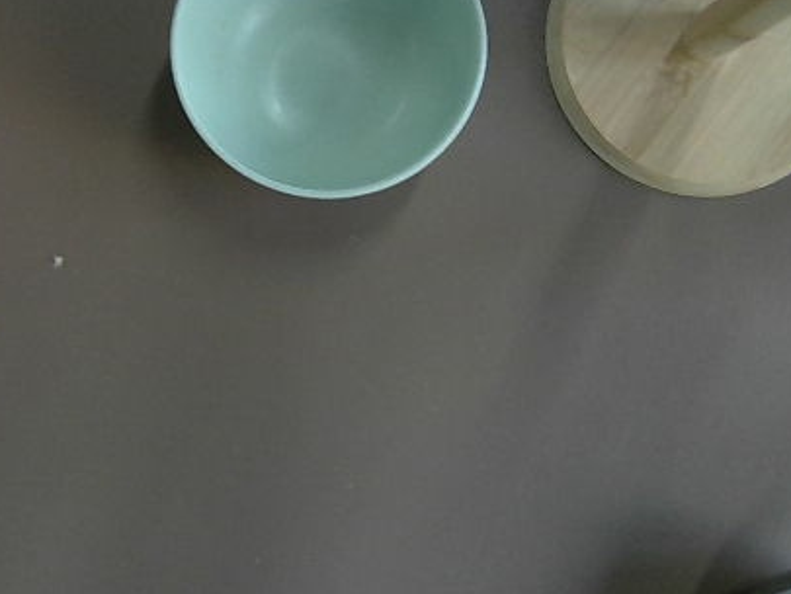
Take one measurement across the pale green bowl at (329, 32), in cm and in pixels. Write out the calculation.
Real size ≈ 13.3 cm
Edges: (172, 45), (485, 45)
Size in the image = 485 - 172 = 313 px
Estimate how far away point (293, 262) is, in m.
0.431
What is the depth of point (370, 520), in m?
0.418
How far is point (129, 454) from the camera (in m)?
0.420
